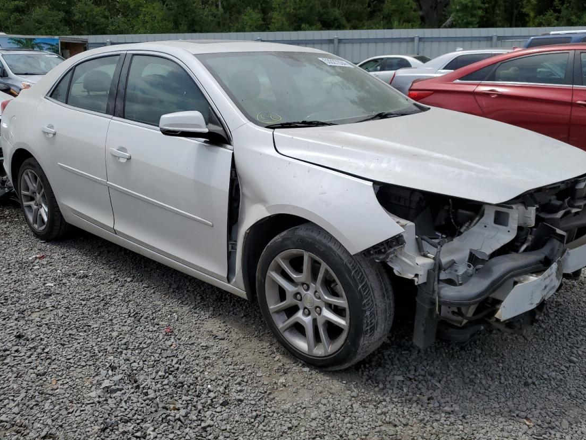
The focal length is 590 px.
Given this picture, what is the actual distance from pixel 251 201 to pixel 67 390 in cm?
134

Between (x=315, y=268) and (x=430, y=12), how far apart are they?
3592 centimetres

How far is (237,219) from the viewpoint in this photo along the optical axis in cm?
324

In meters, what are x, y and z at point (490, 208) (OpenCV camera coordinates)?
(0.94, -0.06, 2.79)

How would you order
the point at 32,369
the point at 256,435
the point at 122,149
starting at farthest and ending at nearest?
the point at 122,149 → the point at 32,369 → the point at 256,435

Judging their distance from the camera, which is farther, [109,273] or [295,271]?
[109,273]

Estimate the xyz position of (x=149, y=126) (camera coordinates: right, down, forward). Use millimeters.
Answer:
(-908, -595, 3719)

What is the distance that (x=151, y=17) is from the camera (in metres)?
35.8

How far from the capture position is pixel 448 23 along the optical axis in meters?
32.3

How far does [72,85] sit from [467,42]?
19.5 metres

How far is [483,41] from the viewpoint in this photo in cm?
2112

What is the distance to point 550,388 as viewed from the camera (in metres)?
2.91

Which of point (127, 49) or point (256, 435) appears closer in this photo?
point (256, 435)

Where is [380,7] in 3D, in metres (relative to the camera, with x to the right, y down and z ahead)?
(5.46, -13.26, 36.50)

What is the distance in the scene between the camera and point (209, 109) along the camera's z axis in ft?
11.2

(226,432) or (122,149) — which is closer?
(226,432)

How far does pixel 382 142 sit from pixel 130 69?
1935 millimetres

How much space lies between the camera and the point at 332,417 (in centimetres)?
273

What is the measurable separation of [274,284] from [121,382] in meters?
0.93

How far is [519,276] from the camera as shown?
2.67 meters

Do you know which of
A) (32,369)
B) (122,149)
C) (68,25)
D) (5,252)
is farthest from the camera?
(68,25)

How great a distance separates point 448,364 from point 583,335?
2.91ft

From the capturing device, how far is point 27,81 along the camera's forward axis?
1229 centimetres
